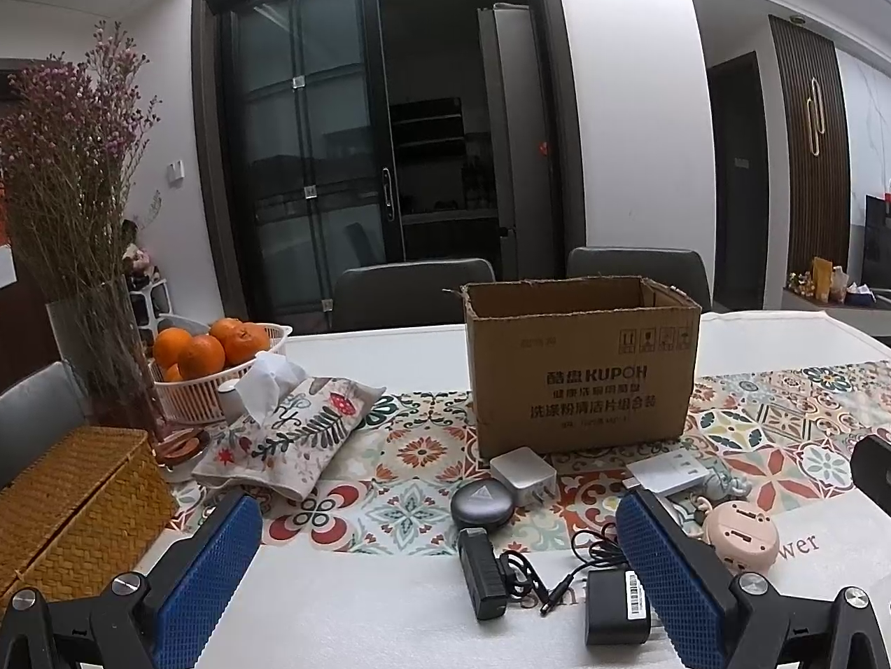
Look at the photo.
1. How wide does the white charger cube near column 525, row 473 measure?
6.1 cm wide.
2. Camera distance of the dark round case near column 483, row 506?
About 33.9 cm from the camera.
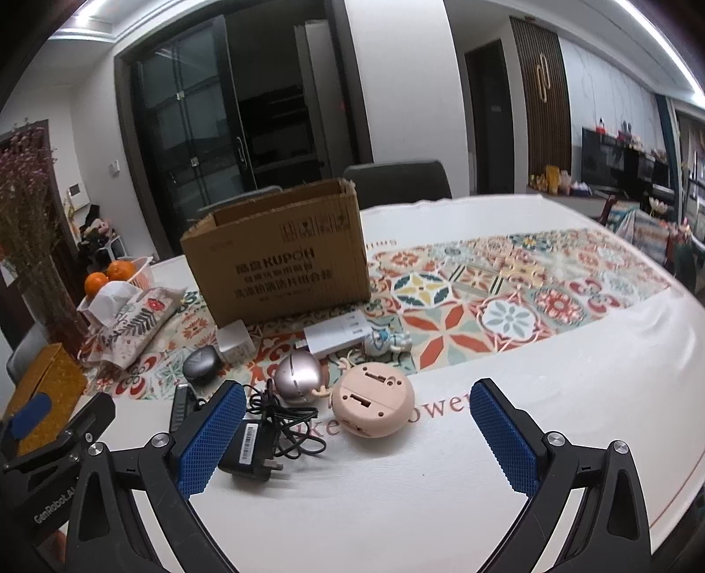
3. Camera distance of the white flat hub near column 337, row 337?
About 30.5 cm from the camera.
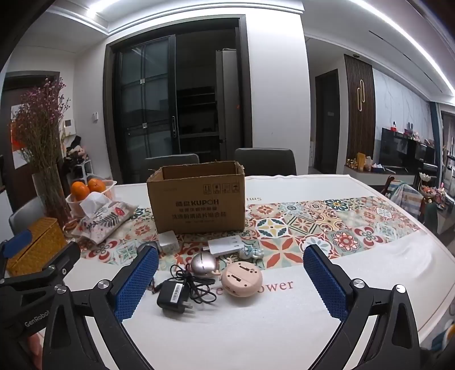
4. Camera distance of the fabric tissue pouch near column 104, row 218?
About 41.6 cm from the camera.
